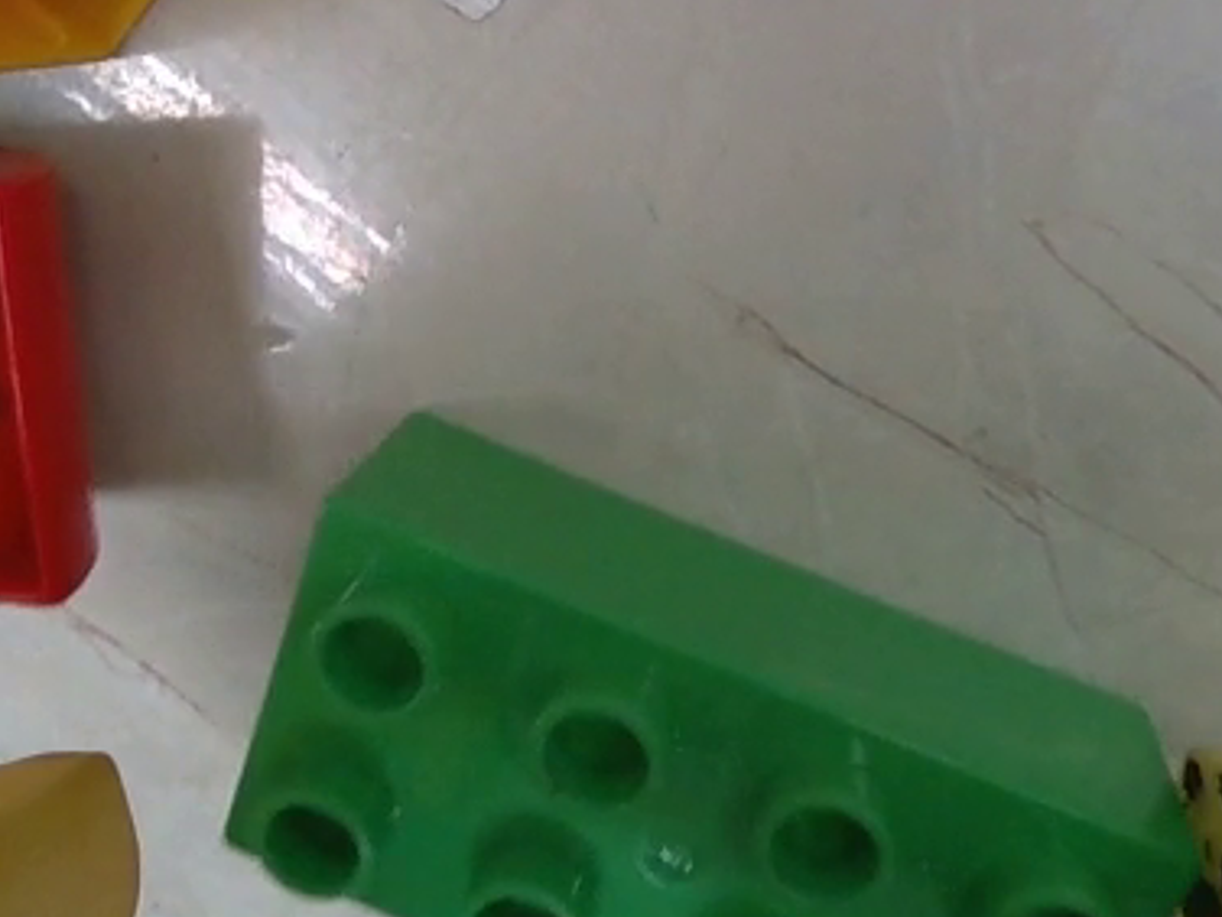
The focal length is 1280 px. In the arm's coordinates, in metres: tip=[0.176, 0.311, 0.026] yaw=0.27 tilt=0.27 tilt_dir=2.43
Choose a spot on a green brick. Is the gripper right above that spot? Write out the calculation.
Green brick: pixel (706, 808)
Spot straight below the gripper: (645, 821)
Error right in the picture ≈ 0.004 m
Error up in the picture ≈ 0.004 m
Picture right, in the arm's axes = (cos(yaw), sin(yaw)) = (cos(0.27), sin(0.27)) = (0.964, 0.267)
Picture up, in the arm's axes = (-sin(yaw), cos(yaw)) = (-0.267, 0.964)
Move = error right · picture right + error up · picture up = 0.004 · (0.964, 0.267) + 0.004 · (-0.267, 0.964) = (0.003, 0.005) m
Target = tip + move = (0.176, 0.311) + (0.003, 0.005) = (0.179, 0.316) m
Distance to move = √(0.003² + 0.005²) = 0.006 m
Lined up (within 0.02 m)? 0.006 < 0.02, so yes
